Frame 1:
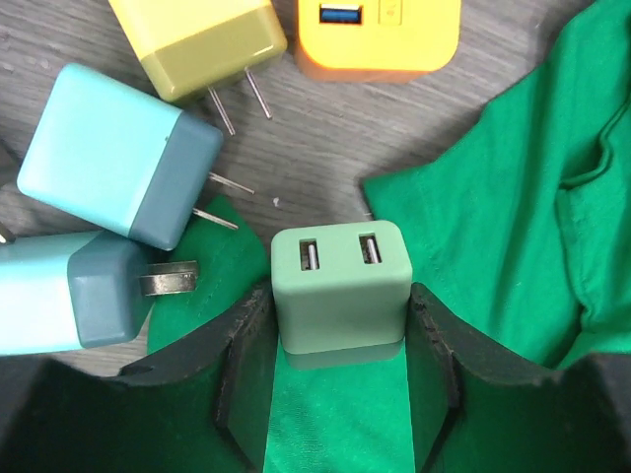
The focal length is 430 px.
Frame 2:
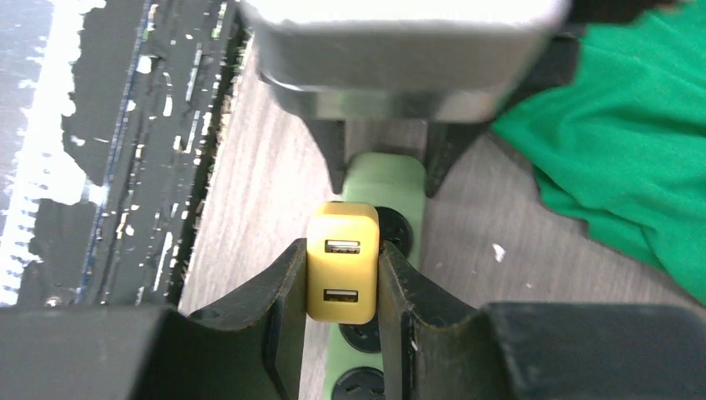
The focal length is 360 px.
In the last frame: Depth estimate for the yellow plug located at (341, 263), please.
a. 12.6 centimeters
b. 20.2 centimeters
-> a
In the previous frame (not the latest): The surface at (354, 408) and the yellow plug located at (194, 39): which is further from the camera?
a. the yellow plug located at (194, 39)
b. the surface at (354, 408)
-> b
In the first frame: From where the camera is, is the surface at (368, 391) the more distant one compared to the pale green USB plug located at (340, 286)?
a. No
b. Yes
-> b
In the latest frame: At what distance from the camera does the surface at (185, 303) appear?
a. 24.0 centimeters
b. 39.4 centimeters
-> a
